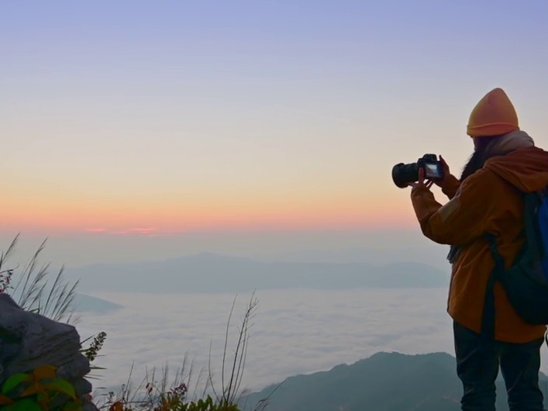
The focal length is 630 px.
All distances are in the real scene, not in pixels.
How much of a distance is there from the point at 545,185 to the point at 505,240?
1.23ft

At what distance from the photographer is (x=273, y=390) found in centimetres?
432

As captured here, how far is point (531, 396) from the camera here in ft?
11.3

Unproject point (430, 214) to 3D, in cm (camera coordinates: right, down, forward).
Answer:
(94, 5, 369)

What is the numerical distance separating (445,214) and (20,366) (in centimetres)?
228

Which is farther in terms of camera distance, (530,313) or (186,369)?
(186,369)

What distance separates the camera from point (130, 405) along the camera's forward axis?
378cm

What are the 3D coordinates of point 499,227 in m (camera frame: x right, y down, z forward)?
(1.27, 0.13, 3.43)

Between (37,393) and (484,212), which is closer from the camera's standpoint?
(37,393)

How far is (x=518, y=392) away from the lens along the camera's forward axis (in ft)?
11.3

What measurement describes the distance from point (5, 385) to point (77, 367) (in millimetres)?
407

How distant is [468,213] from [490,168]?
0.91 ft

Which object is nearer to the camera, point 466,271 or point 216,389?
point 466,271

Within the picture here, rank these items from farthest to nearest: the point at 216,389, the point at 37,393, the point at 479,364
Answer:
the point at 216,389 → the point at 479,364 → the point at 37,393

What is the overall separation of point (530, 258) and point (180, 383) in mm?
2297

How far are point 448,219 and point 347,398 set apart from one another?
57.5m

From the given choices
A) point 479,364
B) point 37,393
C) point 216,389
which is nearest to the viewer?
point 37,393

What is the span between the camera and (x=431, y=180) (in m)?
3.94

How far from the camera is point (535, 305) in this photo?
3236 mm

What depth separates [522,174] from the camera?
3.34 m

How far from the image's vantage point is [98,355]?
3748mm

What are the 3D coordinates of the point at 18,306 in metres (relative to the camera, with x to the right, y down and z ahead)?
(-1.28, 0.51, 3.34)

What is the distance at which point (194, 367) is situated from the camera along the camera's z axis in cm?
457
